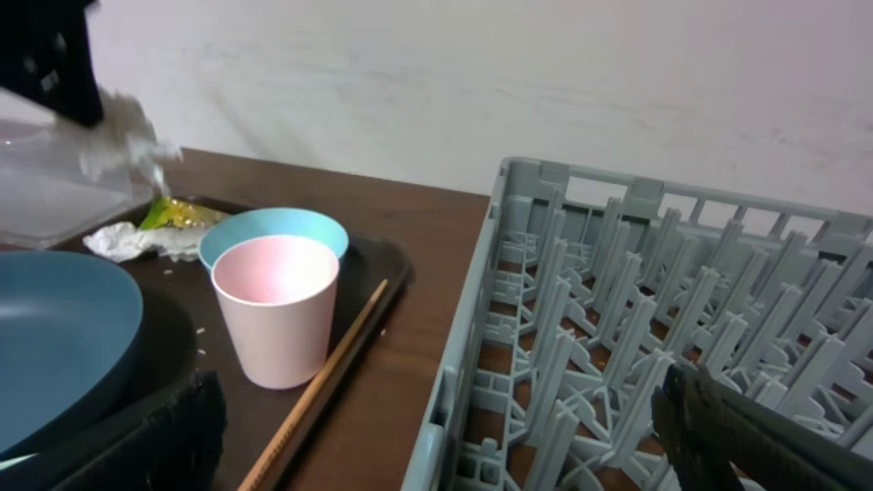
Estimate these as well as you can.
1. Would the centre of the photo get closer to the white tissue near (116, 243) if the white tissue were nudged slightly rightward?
yes
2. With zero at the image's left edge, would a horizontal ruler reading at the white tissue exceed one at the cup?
no
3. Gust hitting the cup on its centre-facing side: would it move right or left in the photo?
left
